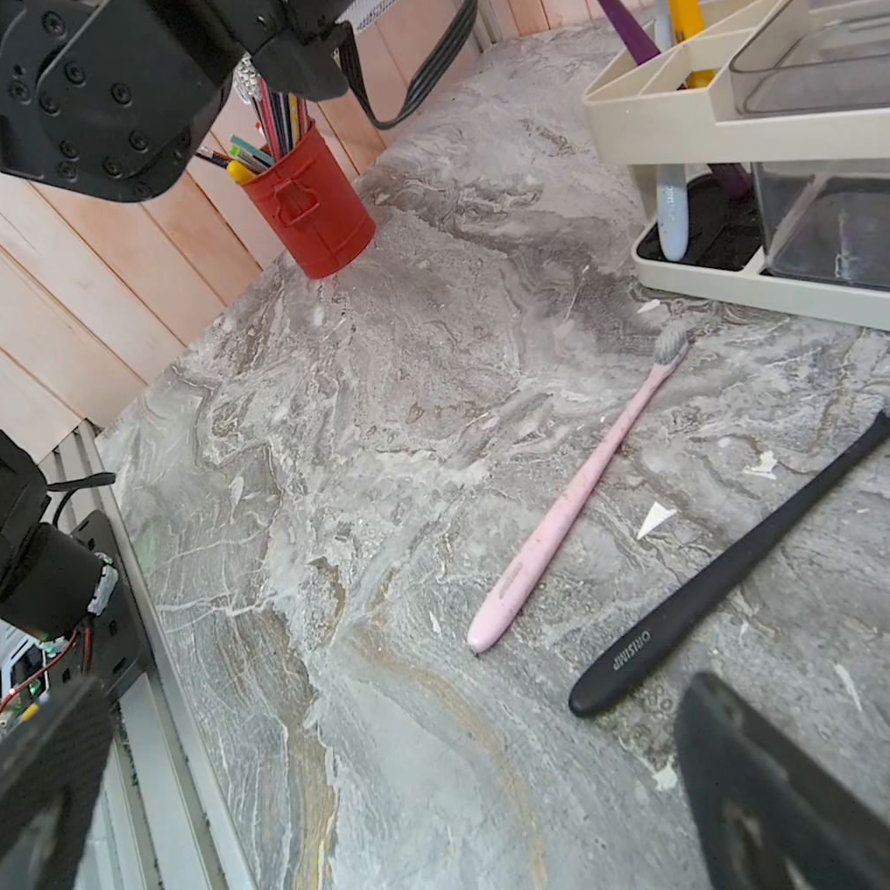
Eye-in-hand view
> Suppose you drive the end effector forward by 0.2 meters. Would you still come up short of the slim black plastic toothbrush? Yes or no?
No
> Estimate the left/right move needed to align the gripper with the slim black plastic toothbrush. [meters]
0.135 right
